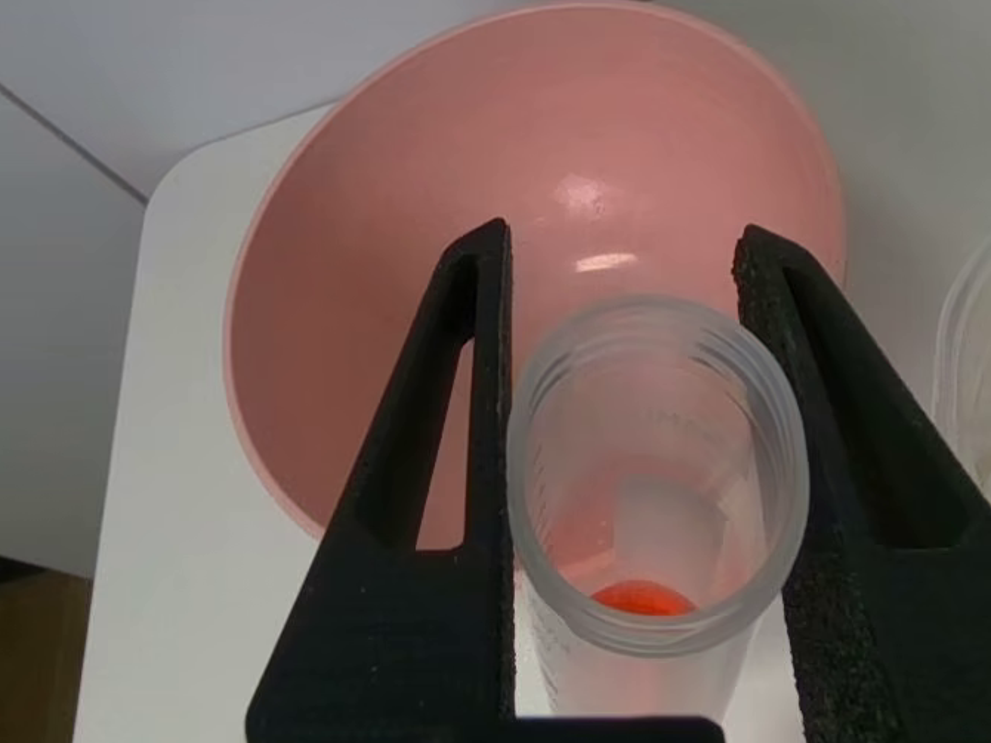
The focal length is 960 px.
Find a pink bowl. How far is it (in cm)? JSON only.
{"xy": [587, 120], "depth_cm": 26.6}
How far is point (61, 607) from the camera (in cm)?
122.9
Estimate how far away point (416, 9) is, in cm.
33.3
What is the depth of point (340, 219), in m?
0.268
